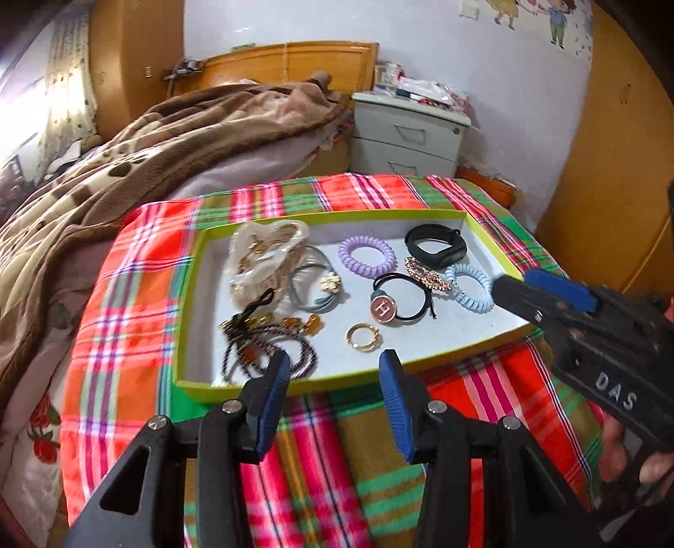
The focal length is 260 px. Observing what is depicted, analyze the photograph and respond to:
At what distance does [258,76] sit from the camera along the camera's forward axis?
102.9 centimetres

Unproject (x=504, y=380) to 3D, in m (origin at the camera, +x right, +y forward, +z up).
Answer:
(0.134, 0.162, -0.071)

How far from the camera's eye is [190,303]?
16.6 cm

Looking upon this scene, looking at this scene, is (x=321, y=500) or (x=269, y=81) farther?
(x=269, y=81)

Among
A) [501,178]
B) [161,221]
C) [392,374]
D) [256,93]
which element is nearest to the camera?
[392,374]

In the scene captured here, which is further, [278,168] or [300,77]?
[300,77]

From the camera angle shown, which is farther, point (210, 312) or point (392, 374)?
point (210, 312)

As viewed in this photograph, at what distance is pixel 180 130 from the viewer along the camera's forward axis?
27.12 inches

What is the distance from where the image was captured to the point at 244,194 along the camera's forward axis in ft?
1.024

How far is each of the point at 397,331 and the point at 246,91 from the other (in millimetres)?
1154

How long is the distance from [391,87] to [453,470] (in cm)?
98.8

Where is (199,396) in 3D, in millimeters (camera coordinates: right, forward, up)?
(-78, 128, -62)

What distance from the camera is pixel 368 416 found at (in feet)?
0.478

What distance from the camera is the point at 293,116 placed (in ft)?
2.117

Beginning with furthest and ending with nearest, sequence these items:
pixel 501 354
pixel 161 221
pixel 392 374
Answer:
pixel 161 221
pixel 501 354
pixel 392 374

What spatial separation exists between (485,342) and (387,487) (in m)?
0.112

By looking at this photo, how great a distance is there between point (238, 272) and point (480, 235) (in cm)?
23.8

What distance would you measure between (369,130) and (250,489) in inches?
37.23

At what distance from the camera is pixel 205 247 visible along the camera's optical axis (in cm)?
21.0

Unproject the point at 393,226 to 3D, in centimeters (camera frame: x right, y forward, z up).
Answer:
(6.1, 25.2, 6.4)

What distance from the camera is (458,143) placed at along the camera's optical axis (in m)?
0.685

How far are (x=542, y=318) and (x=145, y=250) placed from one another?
334 mm

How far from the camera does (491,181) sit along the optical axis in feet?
2.975
